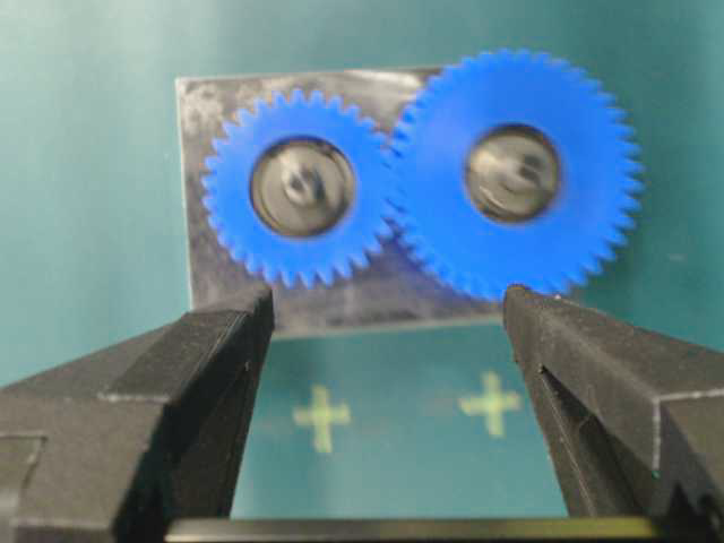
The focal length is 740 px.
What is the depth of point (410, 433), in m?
0.302
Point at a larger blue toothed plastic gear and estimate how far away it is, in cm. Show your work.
Location: (479, 255)
Edge pixels: (400, 186), (635, 161)
Apparent size = sqrt((635 - 400)**2 + (186 - 161)**2) = 236 px
True size ~ 8.0 cm
Depth = focal length * true size / apparent size = 740 * 8.0 / 236 = 25.1 cm
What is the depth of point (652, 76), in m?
0.311
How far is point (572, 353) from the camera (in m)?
0.120
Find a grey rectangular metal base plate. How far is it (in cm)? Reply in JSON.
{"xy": [390, 293], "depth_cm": 27.9}
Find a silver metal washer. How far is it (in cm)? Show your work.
Location: (514, 170)
Edge pixels: (513, 126), (513, 221)
Apparent size = 221 - 126 = 95 px
True size ~ 3.1 cm
Depth = focal length * true size / apparent size = 740 * 3.1 / 95 = 24.1 cm
